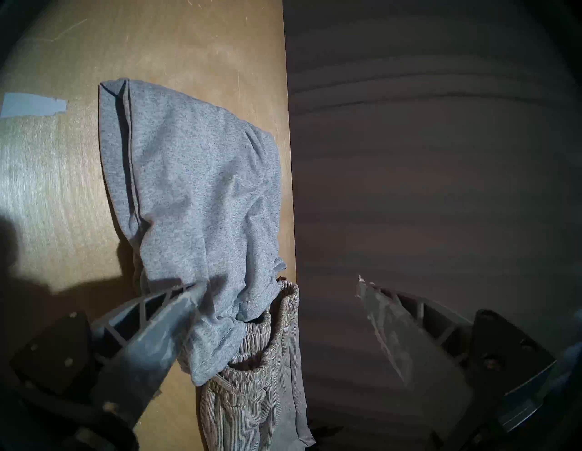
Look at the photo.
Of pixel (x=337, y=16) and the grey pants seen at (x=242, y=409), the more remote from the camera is pixel (x=337, y=16).
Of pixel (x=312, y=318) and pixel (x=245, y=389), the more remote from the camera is pixel (x=312, y=318).
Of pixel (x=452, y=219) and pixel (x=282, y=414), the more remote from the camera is pixel (x=452, y=219).
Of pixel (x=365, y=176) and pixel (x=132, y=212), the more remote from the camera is pixel (x=365, y=176).
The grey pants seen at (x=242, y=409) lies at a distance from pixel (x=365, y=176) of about 0.820 m.
